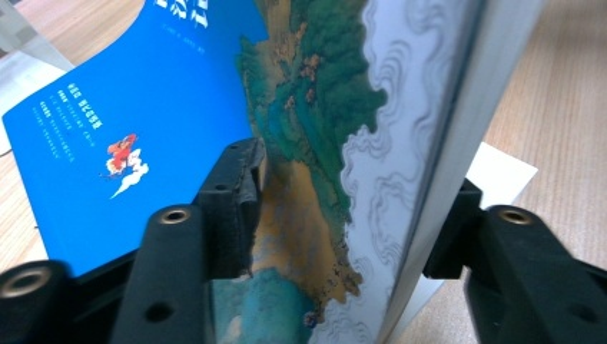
Q: How far is the point at (62, 86) from me, looking through this camera (millimeters)? Roughly is fine. Return JSON.
A: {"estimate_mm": 207}
Q: For my depth test, please say which of the point at (401, 320) and the point at (329, 50) is the farther object. Return JSON.
A: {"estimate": "point at (401, 320)"}
Q: Say how far the point at (163, 235) is from the point at (62, 86). I need it in millimeters. Roughly is fine. Return JSON.
A: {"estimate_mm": 206}
Q: Depth reading at the point at (405, 252) (millimeters)? Roughly is fine. Return JSON.
A: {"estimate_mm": 62}
Q: Between the point at (401, 320) and the point at (540, 225), what's the distance (millimeters)? Roughly is fine. Return JSON.
A: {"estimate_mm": 69}
Q: distance camera the point at (163, 235)
I need it in millimeters. Roughly is fine. Return JSON.
A: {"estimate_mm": 66}
Q: does the point at (540, 225) exceed 40 mm in distance from the camera
Return JSON.
A: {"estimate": true}
Q: Report the point-to-point distance between the point at (405, 252) and the point at (73, 328). I need it in millimeters. Roughly is fine. Return JSON.
A: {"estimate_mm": 68}
